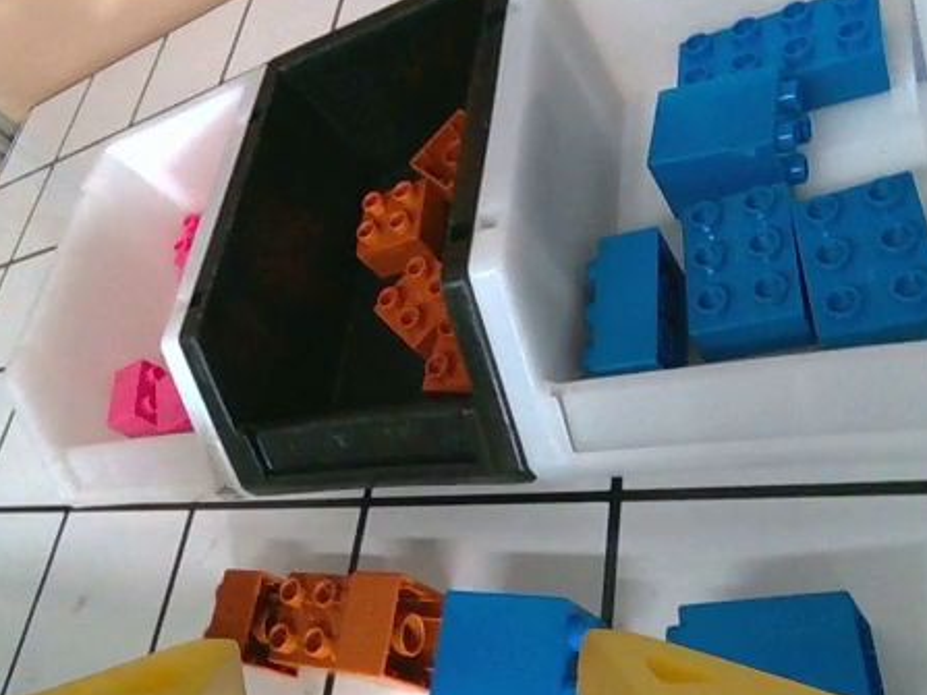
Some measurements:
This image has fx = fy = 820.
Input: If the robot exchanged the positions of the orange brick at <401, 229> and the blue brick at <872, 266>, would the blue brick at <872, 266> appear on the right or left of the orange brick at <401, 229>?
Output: left
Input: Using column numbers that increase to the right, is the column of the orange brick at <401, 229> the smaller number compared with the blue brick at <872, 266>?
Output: yes
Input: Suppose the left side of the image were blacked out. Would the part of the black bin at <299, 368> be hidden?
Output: yes
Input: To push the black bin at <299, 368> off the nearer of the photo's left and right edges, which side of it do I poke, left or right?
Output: right
